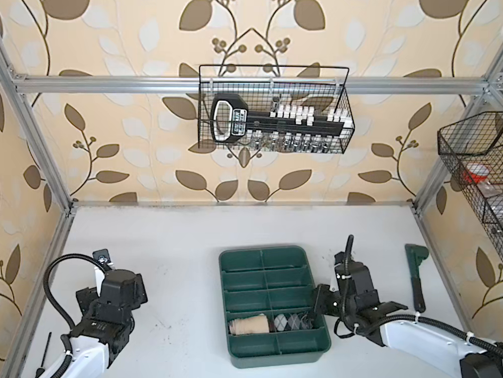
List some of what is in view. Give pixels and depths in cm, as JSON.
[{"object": "green handled tool", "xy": [414, 254], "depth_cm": 108.1}, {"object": "black socket set holder", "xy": [231, 119], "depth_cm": 84.9}, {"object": "red capped jar", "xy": [476, 173], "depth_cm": 82.0}]
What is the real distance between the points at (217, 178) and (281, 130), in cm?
35.8
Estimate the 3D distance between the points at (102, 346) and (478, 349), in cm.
53.4
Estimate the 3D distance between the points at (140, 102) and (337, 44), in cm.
51.2
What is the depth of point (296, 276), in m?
1.021
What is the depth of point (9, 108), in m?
0.959
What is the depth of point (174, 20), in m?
0.837
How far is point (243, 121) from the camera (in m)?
0.853
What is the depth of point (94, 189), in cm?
122.3
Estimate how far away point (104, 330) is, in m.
0.620
